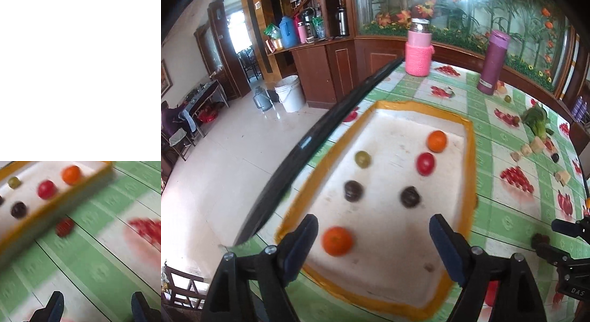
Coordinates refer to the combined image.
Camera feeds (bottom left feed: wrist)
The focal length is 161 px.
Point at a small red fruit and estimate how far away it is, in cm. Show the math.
Position in the image: (65, 227)
Opposite edges: (57, 235), (72, 220)
Apparent span = √((72 − 57)² + (235 − 220)²) = 21 px
Actual span ≈ 2.9 cm
Depth = focal length × actual span ÷ apparent span = 161 × 2.9 ÷ 21 = 22.2 cm
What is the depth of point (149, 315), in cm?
8.5
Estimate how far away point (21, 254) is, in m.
0.206
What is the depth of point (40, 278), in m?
0.190
